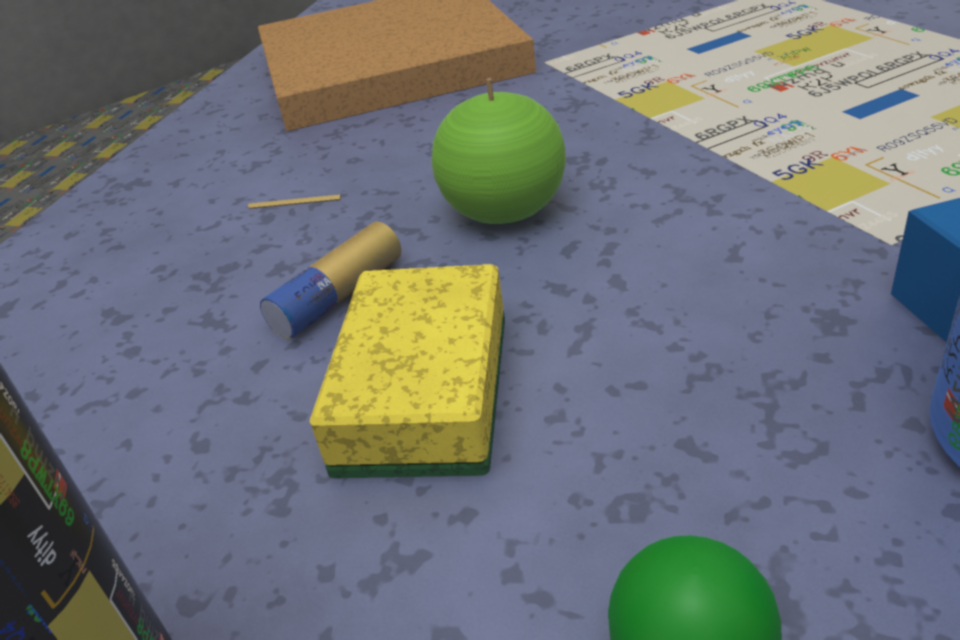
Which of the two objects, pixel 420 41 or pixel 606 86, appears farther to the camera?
pixel 420 41

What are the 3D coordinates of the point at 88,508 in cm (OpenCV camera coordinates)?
(-9.0, 4.3, 19.2)

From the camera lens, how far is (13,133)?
275.9 centimetres

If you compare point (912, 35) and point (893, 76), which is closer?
point (893, 76)

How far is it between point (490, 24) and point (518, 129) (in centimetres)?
24.2

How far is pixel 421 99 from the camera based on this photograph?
0.560 meters

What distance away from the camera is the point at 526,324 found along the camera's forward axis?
0.354 m

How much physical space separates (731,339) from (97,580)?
239 mm

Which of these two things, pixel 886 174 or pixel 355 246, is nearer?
pixel 355 246

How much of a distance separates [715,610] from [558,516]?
0.083 meters

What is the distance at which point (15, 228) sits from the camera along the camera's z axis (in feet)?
7.356

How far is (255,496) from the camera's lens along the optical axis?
0.970ft

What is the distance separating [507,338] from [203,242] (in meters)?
0.191

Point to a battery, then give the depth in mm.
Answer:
[329, 280], 369 mm

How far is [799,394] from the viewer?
30.2 cm

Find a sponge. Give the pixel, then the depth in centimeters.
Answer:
(414,375), 29.2 centimeters

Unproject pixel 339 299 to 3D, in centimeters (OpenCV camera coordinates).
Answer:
(-6.3, -0.9, 37.5)

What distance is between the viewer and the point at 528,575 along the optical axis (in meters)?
0.256

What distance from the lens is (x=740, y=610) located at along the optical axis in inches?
7.70
